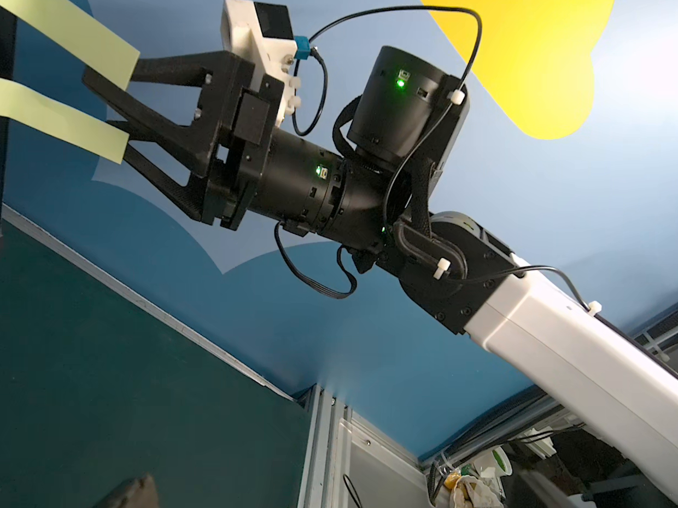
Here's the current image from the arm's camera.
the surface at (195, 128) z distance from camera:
0.202 m
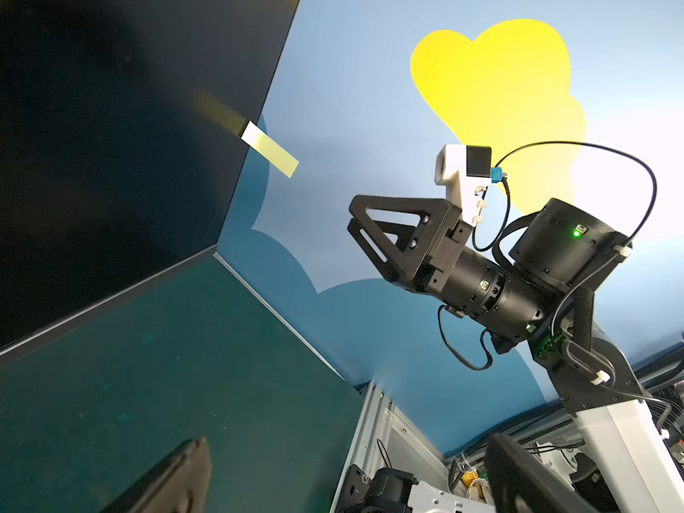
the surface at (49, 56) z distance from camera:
0.130 m
